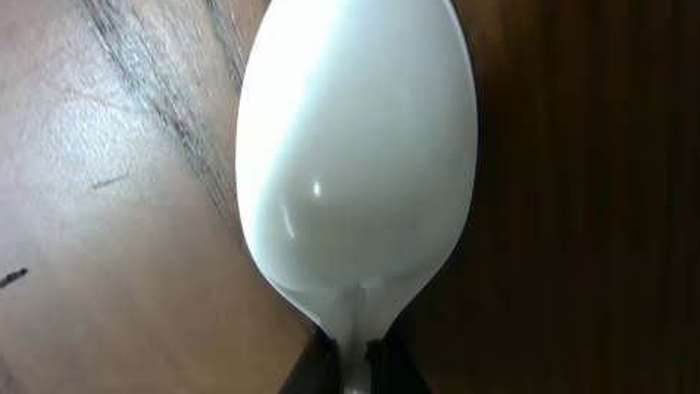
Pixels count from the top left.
viewer distance to the point at (611, 83) ... 7.1 cm
lens-to-point at (394, 324) distance ... 9.2 cm
the point at (649, 259) distance to camera ... 8.6 cm
distance from camera to the point at (55, 318) ... 9.2 cm
the point at (611, 362) depth from viewpoint ... 9.8 cm
the point at (219, 240) z distance from camera ... 8.4 cm
